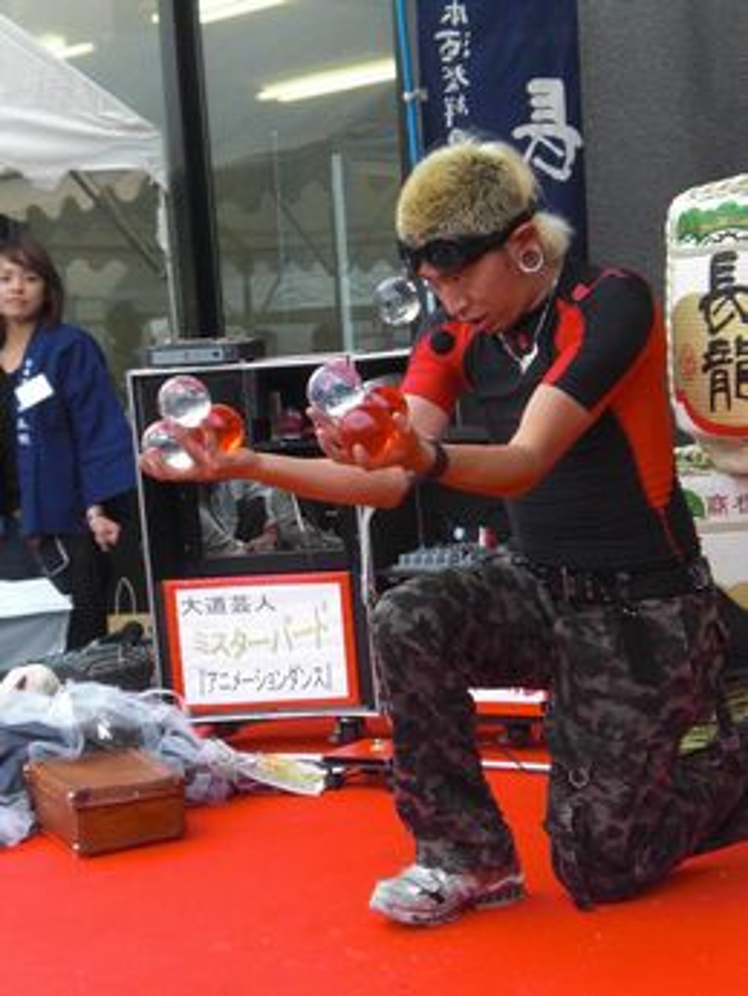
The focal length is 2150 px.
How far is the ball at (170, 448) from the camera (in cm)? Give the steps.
Edges: (146, 428), (187, 469)
True span ≈ 8.5 cm
Span in the image = √((187 - 146)² + (469 - 428)²) = 58 px
Depth = focal length × true span / span in the image = 2150 × 8.5 / 58 = 315.1 cm
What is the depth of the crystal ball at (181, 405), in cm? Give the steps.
Edges: (157, 401), (212, 401)
True span ≈ 7.9 cm
Span in the image = 212 - 157 = 55 px
Depth = focal length × true span / span in the image = 2150 × 7.9 / 55 = 308.8 cm
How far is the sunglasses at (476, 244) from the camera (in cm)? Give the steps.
Edges: (398, 251), (534, 213)
True span ≈ 19.6 cm
Span in the image = √((534 - 398)² + (251 - 213)²) = 141 px
Depth = focal length × true span / span in the image = 2150 × 19.6 / 141 = 298.9 cm
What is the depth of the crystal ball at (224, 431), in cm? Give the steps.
Edges: (224, 403), (224, 452)
True span ≈ 7.2 cm
Span in the image = 452 - 403 = 49 px
Depth = focal length × true span / span in the image = 2150 × 7.2 / 49 = 315.9 cm
